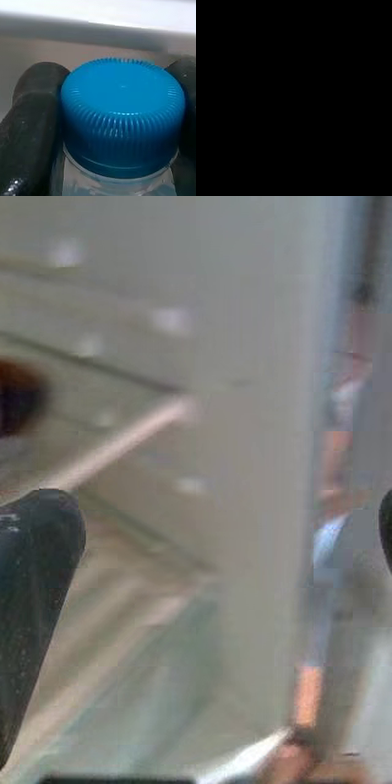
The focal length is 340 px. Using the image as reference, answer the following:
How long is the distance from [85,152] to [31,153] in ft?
0.059

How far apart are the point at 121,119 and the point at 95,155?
0.011 meters

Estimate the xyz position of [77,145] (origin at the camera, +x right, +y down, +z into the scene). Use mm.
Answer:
(-5, 11, 77)

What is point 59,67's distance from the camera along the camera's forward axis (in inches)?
3.58

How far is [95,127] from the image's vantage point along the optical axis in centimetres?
7.2

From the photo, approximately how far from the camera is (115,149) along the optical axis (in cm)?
7.3

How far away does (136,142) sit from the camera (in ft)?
0.238

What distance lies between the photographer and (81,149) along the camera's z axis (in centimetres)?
7.7

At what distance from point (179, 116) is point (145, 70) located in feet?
0.056

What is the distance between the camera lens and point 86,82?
0.082 metres

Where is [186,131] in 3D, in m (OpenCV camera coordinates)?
(0.020, 0.007, 0.077)

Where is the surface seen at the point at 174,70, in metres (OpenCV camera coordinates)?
(0.020, -0.007, 0.092)

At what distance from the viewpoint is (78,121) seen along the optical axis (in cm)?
7.4

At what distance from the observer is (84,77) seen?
8.3 cm

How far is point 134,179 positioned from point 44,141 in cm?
2.7

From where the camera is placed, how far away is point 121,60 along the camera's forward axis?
9.1 centimetres

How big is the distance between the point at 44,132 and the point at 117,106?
0.017m
